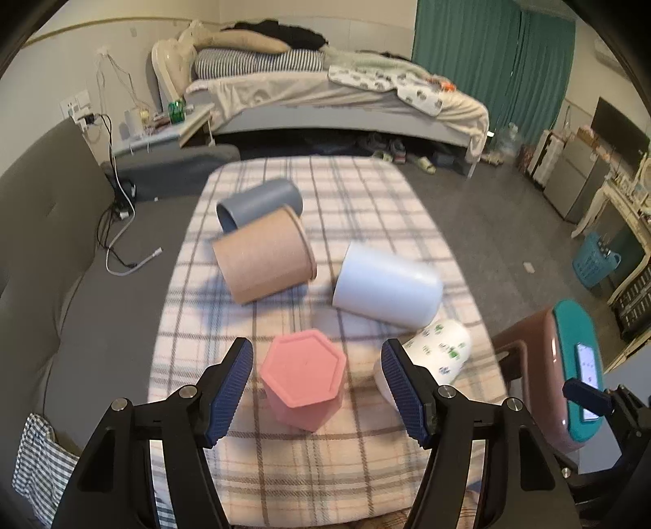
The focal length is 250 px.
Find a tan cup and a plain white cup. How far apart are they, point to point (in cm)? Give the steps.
Tan cup: at (265, 258), depth ≈ 23.2 cm
Plain white cup: at (378, 285), depth ≈ 22.5 cm
Difference in the image plane ≈ 10.8 cm
Depth difference = 23.2 - 22.5 = 0.7 cm
Distance = √(difference in the image plane² + depth difference²) = √(10.8² + 0.7²) = 10.8 cm
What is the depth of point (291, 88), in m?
1.122
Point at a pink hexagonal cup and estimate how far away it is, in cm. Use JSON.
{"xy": [301, 372], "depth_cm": 14.1}
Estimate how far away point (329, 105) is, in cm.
119.8
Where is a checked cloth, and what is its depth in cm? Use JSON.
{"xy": [276, 474], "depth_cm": 17.0}
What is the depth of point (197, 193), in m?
0.747
